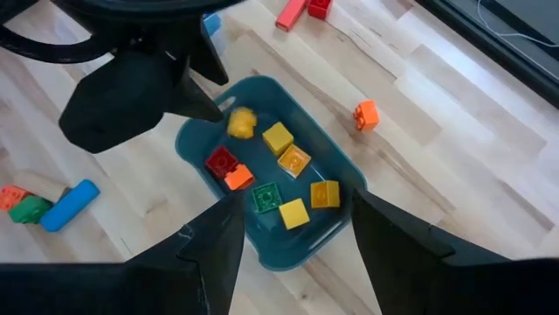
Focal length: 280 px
1. Need to know if pixel (419, 296) is further from the camera than pixel (473, 197).
No
2. the depth at pixel (204, 45)?
The distance between the lens and pixel (204, 45) is 9.6 inches.
3. Estimate depth: pixel (415, 241).
The camera sees pixel (415, 241) at a depth of 2.6 inches.
4. How far back from the lens is pixel (83, 182)?
Seen from the camera, pixel (83, 182) lies at a depth of 15.1 inches.
5. From the camera, how far is pixel (256, 13)?
The distance from the camera to pixel (256, 13) is 18.3 inches.
6. What's the z-distance of pixel (291, 167) from the camera?
In camera coordinates, pixel (291, 167) has a depth of 14.6 inches.
